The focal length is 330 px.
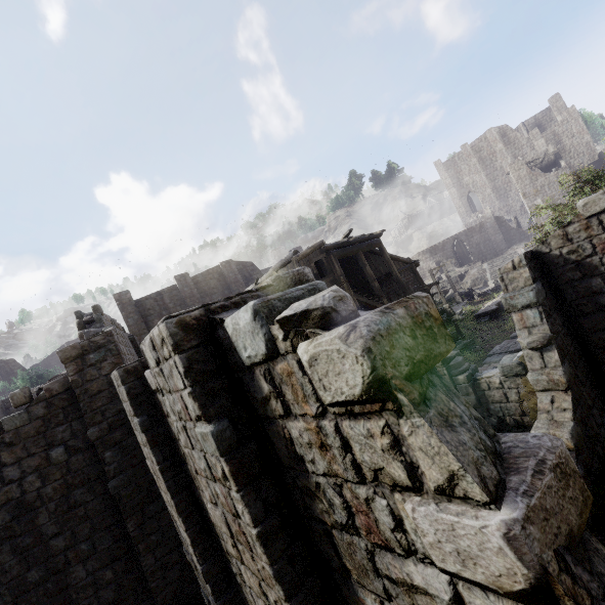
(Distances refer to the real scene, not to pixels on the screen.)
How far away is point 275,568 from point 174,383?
74.2 inches

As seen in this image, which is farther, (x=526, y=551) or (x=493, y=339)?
(x=493, y=339)

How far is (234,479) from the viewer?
2906 mm

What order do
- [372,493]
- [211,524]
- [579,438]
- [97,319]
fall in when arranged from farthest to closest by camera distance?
[97,319] > [579,438] > [211,524] > [372,493]

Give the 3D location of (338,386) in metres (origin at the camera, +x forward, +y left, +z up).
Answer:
(1.96, -0.21, -0.50)

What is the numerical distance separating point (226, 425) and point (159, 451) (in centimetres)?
434

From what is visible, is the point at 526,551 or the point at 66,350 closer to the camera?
the point at 526,551

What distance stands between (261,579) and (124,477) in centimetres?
720

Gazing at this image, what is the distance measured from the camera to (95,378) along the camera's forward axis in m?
8.85

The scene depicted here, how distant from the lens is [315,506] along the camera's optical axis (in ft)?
8.97

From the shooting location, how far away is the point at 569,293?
8690 millimetres

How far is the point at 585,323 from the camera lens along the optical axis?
28.4 ft

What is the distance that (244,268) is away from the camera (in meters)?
32.2

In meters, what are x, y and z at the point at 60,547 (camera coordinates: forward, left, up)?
(8.24, 5.99, -6.07)

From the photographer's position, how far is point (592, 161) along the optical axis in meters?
49.2

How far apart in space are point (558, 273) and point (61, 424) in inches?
542

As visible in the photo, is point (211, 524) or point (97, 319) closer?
point (211, 524)

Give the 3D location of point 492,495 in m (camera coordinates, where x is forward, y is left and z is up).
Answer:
(1.49, -0.87, -0.88)

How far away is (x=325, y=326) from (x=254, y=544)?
2.29 metres

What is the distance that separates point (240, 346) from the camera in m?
2.77

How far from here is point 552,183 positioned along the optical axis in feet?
149

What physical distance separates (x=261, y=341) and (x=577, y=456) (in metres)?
7.97

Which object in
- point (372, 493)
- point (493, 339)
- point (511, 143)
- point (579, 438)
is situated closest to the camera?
point (372, 493)
